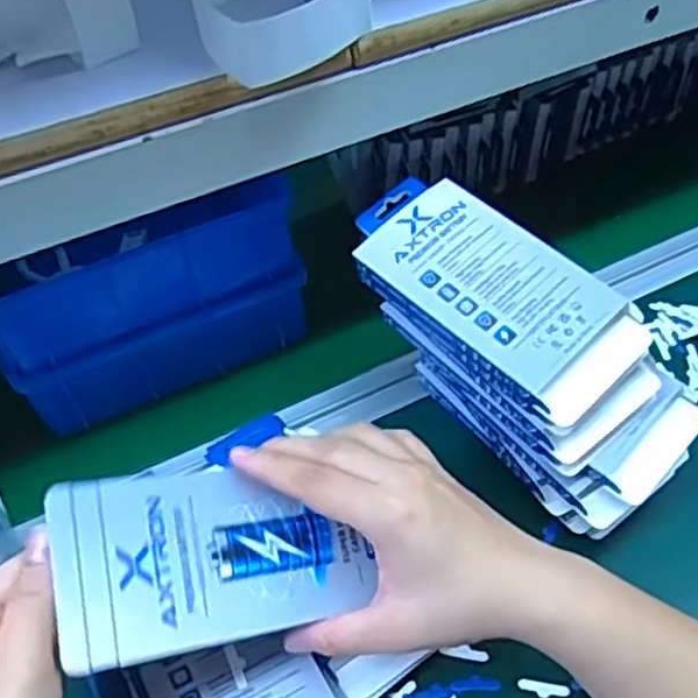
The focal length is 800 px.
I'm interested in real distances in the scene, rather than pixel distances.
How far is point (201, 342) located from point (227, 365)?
31 millimetres

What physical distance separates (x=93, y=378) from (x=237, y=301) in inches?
4.05

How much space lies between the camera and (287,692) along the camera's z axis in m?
0.391

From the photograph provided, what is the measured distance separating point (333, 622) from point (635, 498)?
177 mm

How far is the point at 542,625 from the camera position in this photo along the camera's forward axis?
1.110 feet

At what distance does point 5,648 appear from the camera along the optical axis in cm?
32.2

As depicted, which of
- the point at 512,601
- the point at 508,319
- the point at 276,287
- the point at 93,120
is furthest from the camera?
the point at 276,287

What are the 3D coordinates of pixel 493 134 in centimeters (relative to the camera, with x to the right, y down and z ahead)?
(11.7, -16.9, 64.2)

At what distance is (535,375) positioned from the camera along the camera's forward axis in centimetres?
39.9

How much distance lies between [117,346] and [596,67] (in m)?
0.433

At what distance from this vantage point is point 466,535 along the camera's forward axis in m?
0.349

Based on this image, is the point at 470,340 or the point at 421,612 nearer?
the point at 421,612

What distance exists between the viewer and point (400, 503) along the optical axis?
354 millimetres

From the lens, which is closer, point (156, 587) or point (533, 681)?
point (156, 587)

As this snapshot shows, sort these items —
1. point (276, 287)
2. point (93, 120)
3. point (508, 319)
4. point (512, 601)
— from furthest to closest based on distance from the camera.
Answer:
point (276, 287) > point (508, 319) > point (93, 120) > point (512, 601)

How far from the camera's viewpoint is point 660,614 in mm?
349

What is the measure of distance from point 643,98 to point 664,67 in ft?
0.097

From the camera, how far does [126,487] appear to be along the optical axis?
359mm

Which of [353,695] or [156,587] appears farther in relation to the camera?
[353,695]

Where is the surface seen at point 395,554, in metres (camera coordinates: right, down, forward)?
(0.021, 0.092, 0.351)

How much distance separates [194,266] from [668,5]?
1.074ft

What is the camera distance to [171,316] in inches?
20.76

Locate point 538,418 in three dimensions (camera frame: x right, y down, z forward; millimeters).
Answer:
(100, 37, 409)
